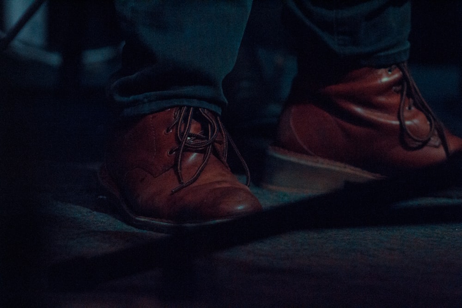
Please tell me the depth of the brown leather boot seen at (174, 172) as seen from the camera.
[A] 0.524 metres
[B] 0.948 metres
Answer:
[B]
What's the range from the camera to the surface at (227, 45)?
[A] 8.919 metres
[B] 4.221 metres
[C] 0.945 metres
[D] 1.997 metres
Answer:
[C]
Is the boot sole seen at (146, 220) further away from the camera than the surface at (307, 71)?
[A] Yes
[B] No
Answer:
[B]
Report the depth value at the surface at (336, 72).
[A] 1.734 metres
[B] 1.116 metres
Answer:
[B]
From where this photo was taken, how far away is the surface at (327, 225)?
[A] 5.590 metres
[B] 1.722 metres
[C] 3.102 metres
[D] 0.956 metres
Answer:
[D]
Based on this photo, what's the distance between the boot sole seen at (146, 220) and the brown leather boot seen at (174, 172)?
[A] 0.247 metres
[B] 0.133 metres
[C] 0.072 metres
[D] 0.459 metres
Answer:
[C]
